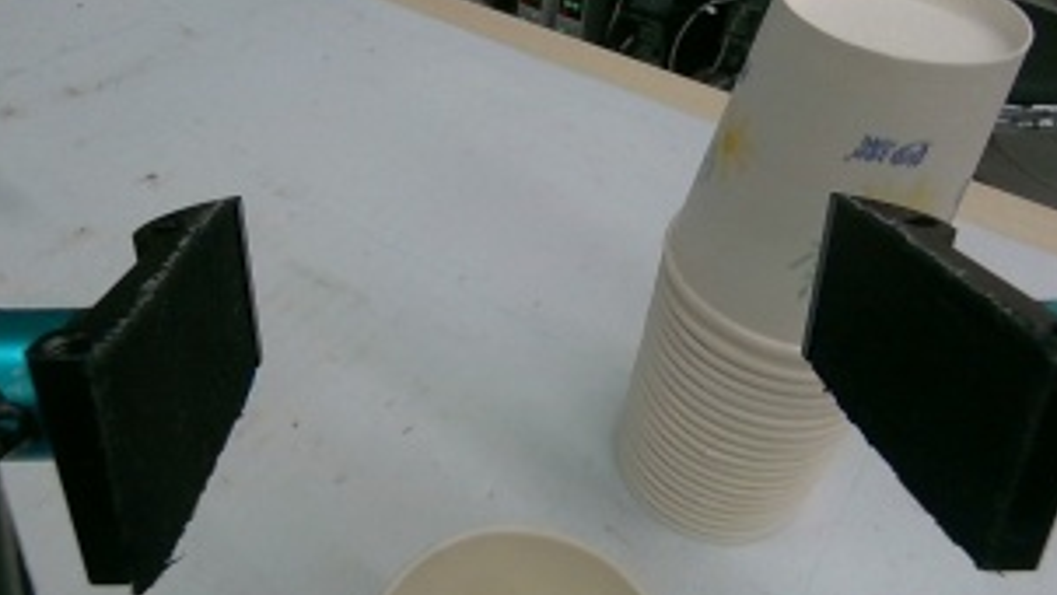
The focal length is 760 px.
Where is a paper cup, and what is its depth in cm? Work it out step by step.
Location: (890, 43)
Edges: (732, 99), (960, 198)
Span in pixels = sqrt((960 - 732)^2 + (198 - 99)^2) = 249 px
Real span: about 5.6 cm
Depth = focal length * real span / span in pixels = 760 * 5.6 / 249 = 17.1 cm
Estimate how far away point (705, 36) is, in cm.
170.3
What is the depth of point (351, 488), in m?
0.280
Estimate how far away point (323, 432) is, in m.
0.298
